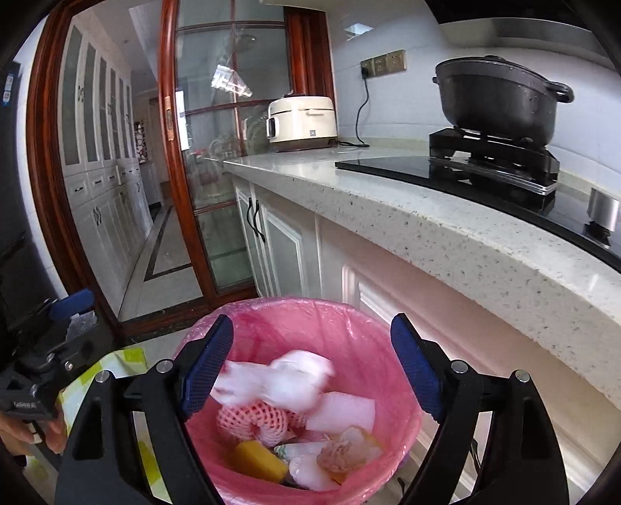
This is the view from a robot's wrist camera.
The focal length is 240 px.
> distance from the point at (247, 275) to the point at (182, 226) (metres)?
0.502 m
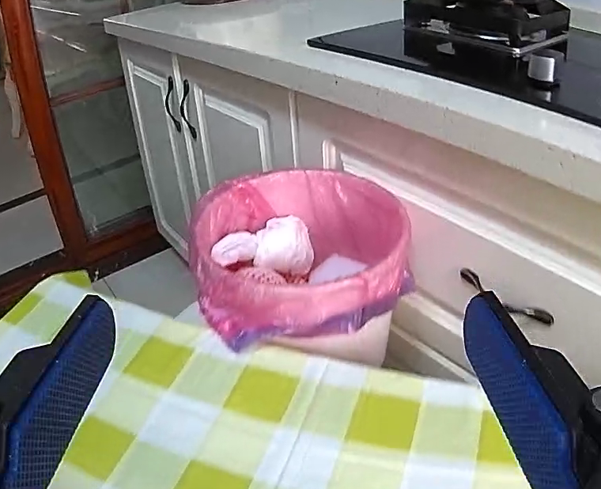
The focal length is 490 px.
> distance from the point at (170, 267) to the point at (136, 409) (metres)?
1.177 m
